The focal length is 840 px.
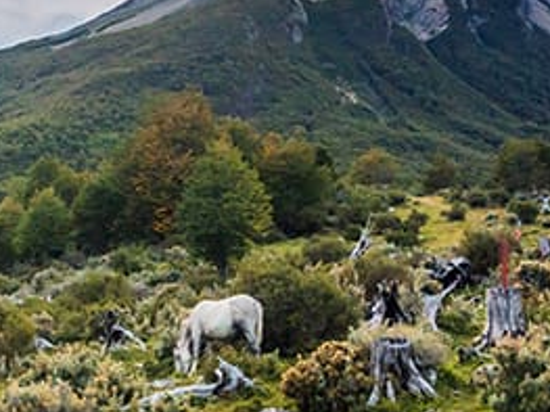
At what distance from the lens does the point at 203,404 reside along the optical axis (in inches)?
613

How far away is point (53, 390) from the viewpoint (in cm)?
1335

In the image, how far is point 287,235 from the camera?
48987 millimetres

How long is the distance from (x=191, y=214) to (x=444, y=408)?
24.0 m

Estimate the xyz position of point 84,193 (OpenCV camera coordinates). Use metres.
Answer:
(-12.08, -0.80, 53.08)

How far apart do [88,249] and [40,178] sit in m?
12.4

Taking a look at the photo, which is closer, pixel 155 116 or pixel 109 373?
pixel 109 373

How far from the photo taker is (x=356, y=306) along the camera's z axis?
2002 cm

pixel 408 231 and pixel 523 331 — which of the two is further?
pixel 408 231

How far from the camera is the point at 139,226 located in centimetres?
5192

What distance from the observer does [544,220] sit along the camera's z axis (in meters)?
44.5

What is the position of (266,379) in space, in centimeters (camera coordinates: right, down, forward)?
(-18, 344, 1706)

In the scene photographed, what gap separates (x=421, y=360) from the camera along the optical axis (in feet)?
50.0

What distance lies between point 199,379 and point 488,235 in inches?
615

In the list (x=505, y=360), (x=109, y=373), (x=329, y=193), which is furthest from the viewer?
(x=329, y=193)

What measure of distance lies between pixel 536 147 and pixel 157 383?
2067 inches

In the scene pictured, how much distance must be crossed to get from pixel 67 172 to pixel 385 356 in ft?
166

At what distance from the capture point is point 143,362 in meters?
19.3

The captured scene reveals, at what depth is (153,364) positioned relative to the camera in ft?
62.9

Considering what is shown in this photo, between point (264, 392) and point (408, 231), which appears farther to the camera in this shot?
point (408, 231)

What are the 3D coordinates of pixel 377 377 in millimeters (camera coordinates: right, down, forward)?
(1711, 2867, 14476)

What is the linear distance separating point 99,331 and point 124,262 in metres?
16.9

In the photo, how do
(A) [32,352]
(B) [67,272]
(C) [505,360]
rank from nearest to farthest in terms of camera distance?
(C) [505,360]
(A) [32,352]
(B) [67,272]
